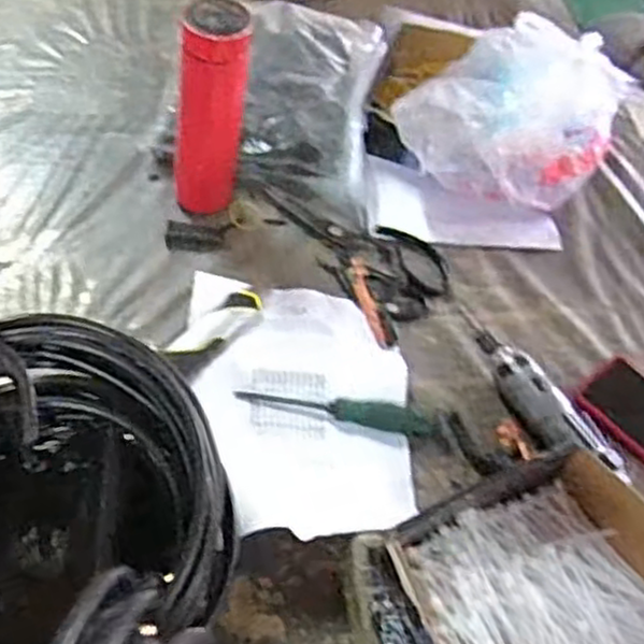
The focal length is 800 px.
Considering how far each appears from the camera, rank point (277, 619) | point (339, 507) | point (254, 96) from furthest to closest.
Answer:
point (254, 96) > point (339, 507) > point (277, 619)

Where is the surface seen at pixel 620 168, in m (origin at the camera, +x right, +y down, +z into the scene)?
(0.354, -0.189, 1.034)

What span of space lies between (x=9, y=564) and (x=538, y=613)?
0.403 m

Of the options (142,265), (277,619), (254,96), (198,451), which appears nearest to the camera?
(198,451)

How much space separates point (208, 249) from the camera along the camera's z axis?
826 millimetres

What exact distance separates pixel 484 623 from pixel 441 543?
6.0 cm

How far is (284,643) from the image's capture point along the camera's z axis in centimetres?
64.0

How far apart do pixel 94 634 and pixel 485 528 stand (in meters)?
0.403

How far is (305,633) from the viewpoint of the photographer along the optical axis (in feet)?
2.123

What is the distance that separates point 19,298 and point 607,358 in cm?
58.9

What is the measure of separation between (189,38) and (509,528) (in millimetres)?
489

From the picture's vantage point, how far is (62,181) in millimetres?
851

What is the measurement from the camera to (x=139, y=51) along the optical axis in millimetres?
1008

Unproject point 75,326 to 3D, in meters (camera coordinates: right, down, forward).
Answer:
(-0.176, 0.003, 0.549)

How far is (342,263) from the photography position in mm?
849

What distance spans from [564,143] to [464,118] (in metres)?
0.118

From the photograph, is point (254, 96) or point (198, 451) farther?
point (254, 96)

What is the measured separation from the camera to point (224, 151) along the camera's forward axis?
0.799m

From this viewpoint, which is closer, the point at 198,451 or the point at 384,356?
the point at 198,451

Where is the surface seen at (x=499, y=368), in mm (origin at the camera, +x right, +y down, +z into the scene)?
(163, 42, 799)

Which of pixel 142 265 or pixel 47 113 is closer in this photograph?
pixel 142 265

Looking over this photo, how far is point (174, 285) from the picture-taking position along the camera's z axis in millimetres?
795

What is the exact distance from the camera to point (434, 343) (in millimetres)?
830
